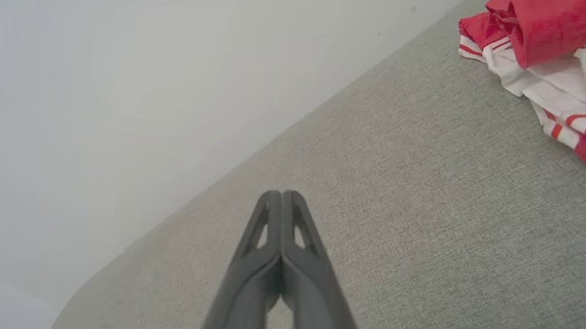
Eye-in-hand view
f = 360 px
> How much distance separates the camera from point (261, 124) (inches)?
Roughly 27.6 in
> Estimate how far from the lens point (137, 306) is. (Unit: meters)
Roughly 0.433 m
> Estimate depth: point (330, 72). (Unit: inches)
Roughly 25.7 in
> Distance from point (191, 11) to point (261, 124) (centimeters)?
Roughly 23.8 cm
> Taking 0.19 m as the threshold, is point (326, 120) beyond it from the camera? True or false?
True
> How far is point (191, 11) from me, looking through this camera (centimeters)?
Roughly 58.3 cm
